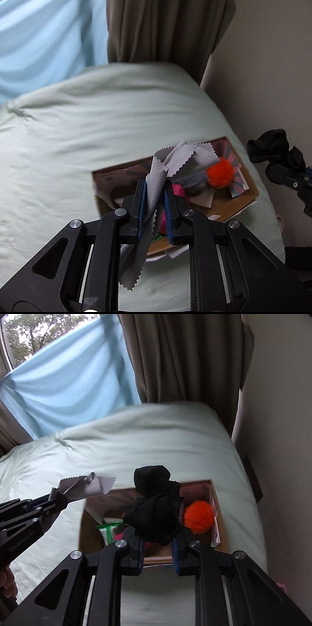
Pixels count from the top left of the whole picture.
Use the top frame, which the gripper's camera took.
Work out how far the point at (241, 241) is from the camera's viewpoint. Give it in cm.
approximately 5.4 cm

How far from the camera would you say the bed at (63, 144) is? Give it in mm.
approximately 396 mm

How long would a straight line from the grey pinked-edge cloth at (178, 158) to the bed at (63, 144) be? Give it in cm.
approximately 40.9 cm

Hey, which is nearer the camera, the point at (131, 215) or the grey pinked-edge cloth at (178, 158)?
the point at (131, 215)

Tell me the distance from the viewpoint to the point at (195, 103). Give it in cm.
approximately 53.8 cm

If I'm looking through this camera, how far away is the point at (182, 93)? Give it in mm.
approximately 550 mm

